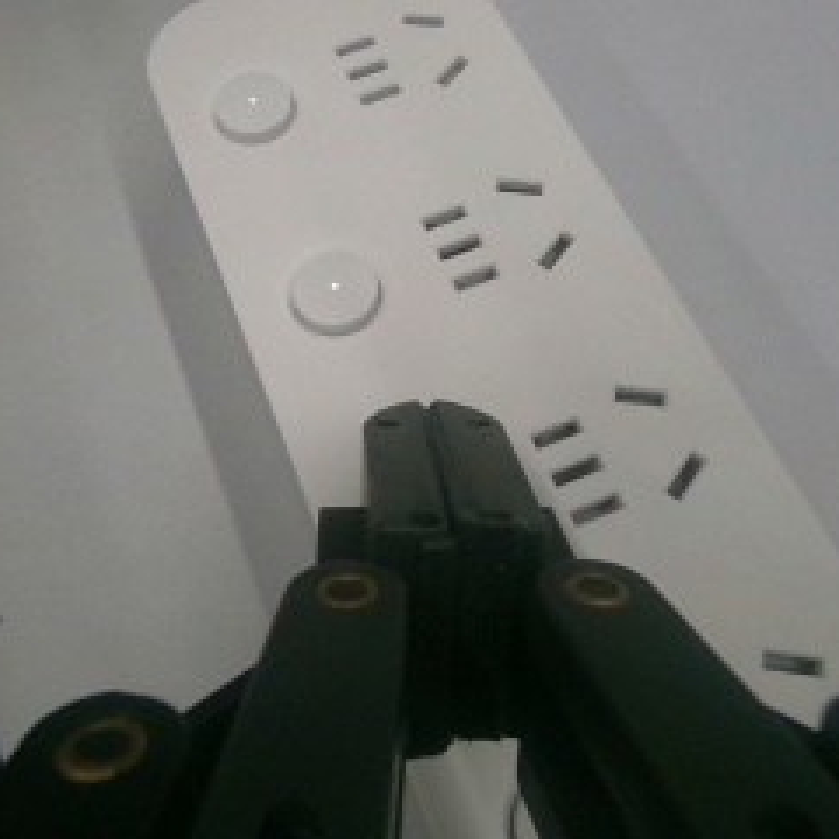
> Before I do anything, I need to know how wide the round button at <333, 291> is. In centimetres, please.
Around 1.4 centimetres, I'd say.
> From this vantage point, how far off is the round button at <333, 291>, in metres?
Estimated at 0.124 metres.
